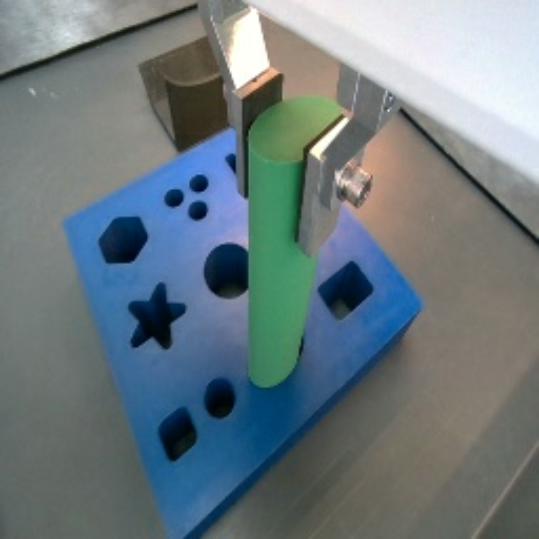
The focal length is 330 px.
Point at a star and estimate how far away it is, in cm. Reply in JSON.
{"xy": [156, 314], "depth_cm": 28.5}
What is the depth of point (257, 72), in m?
0.13
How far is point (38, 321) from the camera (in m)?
0.31
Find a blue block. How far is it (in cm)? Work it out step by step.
Pixel: (175, 346)
Edge pixels: (111, 194), (304, 428)
Size in the image = √((304 − 111)² + (428 − 194)²) = 303 px
Physical size ≈ 23.6 cm
Depth = focal length × physical size / size in the image = 330 × 23.6 / 303 = 25.7 cm
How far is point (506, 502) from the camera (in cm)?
25.7
